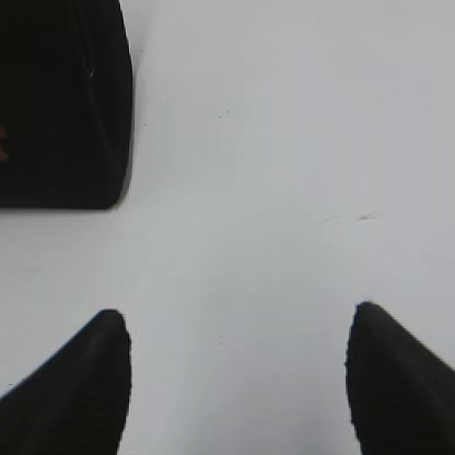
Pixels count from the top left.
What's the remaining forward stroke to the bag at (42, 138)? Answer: It's 0.250 meters.
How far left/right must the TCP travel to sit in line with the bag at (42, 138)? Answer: For the bag at (42, 138): 0.125 meters to the left.
